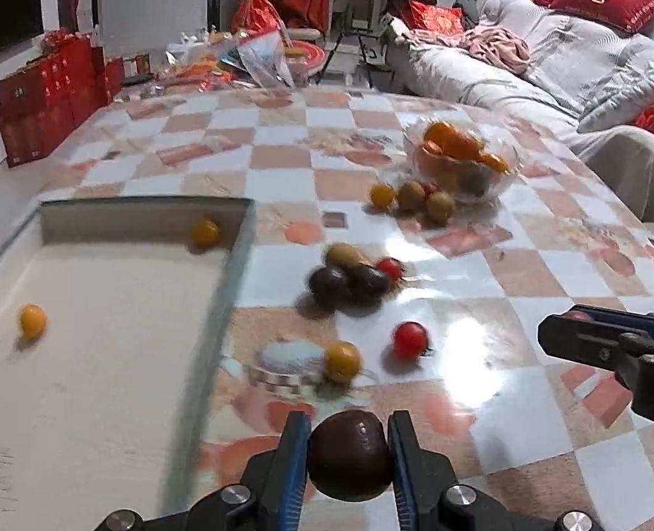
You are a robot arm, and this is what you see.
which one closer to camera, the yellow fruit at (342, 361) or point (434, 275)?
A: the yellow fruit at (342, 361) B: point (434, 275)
A
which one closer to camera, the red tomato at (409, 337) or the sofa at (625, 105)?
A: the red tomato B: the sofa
A
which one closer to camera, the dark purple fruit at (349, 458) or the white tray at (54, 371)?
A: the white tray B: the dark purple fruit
B
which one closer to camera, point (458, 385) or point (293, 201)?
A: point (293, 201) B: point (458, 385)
B
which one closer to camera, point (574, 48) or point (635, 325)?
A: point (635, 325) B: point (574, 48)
A
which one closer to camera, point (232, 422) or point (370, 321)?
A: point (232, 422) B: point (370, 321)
A
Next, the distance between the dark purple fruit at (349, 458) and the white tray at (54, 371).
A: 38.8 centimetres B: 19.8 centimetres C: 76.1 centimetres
B
